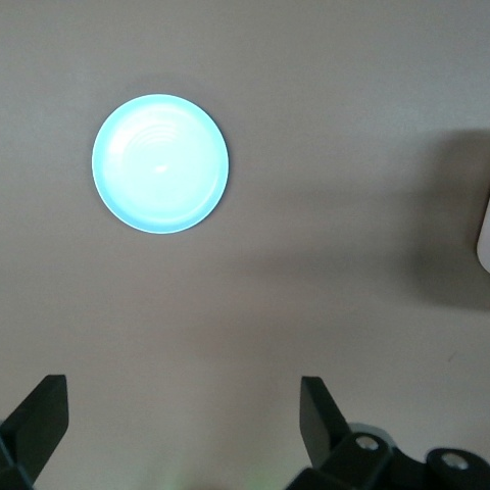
Query: How far left/right, up/down and in/out from the fingertips is the blue plate at (160, 164)? Report lengths in centimetres. Return JSON. Count right and up and forward as positive.
Result: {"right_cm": -5.7, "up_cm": 14.5, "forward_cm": 40.0}
